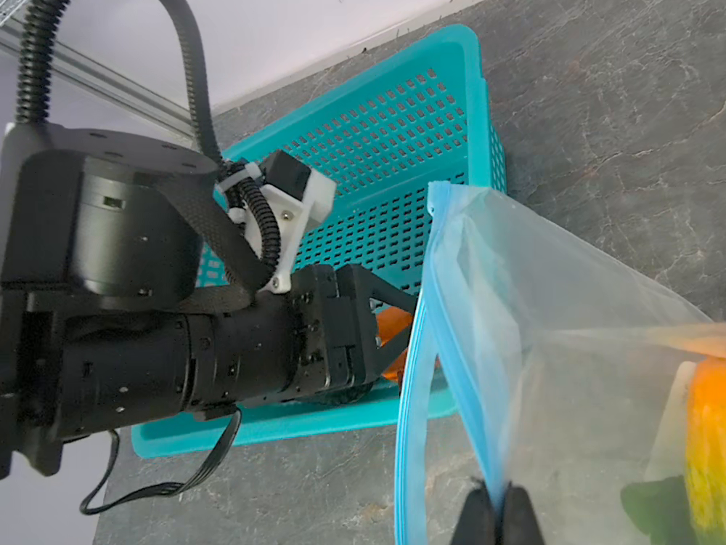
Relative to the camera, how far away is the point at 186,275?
24.6cm

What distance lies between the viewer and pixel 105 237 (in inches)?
8.89

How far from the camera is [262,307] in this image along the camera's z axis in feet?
0.961

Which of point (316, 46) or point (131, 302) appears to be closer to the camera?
point (131, 302)

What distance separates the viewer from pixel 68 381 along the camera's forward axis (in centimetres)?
23.6

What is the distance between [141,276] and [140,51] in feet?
2.057

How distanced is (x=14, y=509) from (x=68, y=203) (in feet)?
2.079

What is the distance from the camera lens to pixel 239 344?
11.01 inches

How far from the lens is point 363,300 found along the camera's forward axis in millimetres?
302

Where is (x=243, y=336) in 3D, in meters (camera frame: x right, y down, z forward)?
(-0.056, 0.030, 0.280)

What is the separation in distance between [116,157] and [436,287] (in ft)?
0.532

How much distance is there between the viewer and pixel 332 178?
0.509 metres

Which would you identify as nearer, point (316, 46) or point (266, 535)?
point (266, 535)

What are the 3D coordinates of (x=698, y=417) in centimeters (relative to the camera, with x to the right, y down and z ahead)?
(14.7, 6.1, 18.9)

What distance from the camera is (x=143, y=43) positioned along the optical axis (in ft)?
2.411

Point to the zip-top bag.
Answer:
[581,285]

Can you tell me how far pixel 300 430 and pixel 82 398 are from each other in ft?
0.461

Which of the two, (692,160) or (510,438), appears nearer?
(510,438)
